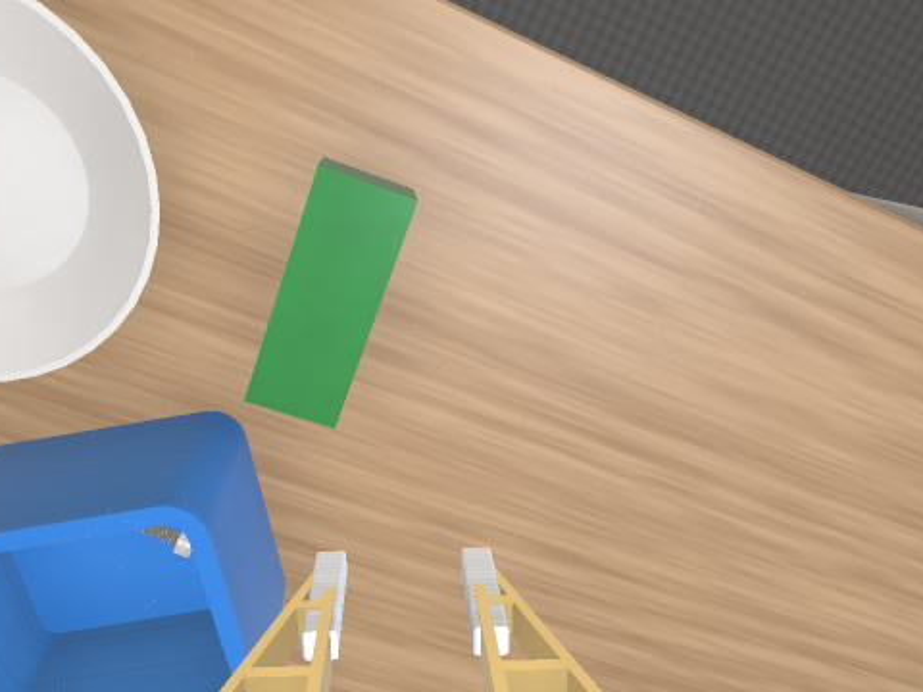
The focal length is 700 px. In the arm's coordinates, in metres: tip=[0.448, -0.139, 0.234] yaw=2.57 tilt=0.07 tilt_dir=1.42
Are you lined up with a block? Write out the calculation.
Block: at (331, 293)
Spot straight below the gripper: (390, 364)
Offset right in the picture ≈ -0.023 m
Offset up in the picture ≈ 0.043 m
Picture right, in the arm's axes = (cos(yaw), sin(yaw)) = (cos(2.57), sin(2.57)) = (-0.841, 0.541)
Picture up, in the arm's axes = (-sin(yaw), cos(yaw)) = (-0.541, -0.841)
Move = offset right · picture right + offset up · picture up = -0.023 · (-0.841, 0.541) + 0.043 · (-0.541, -0.841) = (-0.004, -0.049) m
Goal = tip + move = (0.448, -0.139) + (-0.004, -0.049) = (0.444, -0.188) m
Distance to move = √((-0.004)² + (-0.049)²) = 0.049 m
Lined up (within 0.02 m)? 0.049 ≥ 0.02, so no
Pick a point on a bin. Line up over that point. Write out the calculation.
Bin: at (85, 587)
Spot straight below the gripper: (390, 364)
Offset right in the picture ≈ -0.151 m
Offset up in the picture ≈ -0.109 m
Picture right, in the arm's axes = (cos(yaw), sin(yaw)) = (cos(2.57), sin(2.57)) = (-0.841, 0.541)
Picture up, in the arm's axes = (-sin(yaw), cos(yaw)) = (-0.541, -0.841)
Move = offset right · picture right + offset up · picture up = -0.151 · (-0.841, 0.541) + (-0.109) · (-0.541, -0.841) = (0.186, 0.010) m
Goal = tip + move = (0.448, -0.139) + (0.186, 0.010) = (0.634, -0.129) m
Distance to move = √(0.186² + 0.010²) = 0.186 m
Lined up already (within 0.02 m)? 0.186 ≥ 0.02, so no
